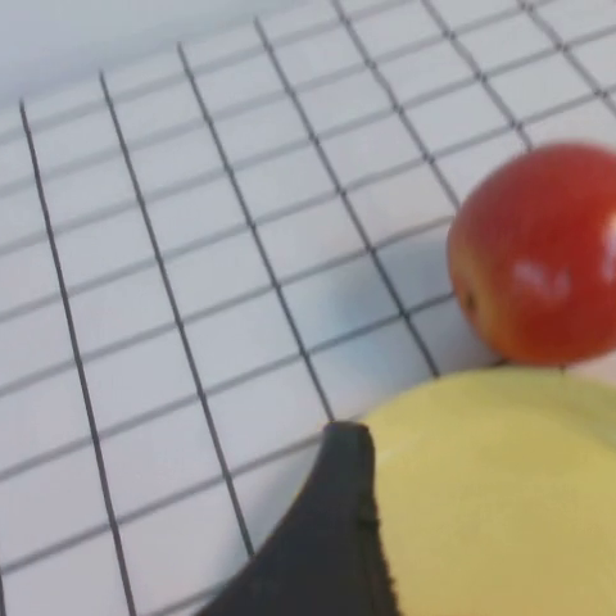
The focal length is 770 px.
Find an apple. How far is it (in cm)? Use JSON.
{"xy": [561, 244], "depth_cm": 27.0}
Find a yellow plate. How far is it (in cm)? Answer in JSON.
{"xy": [540, 493], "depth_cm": 30.1}
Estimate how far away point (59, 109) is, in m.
0.468
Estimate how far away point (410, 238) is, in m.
0.379
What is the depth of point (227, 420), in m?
0.343
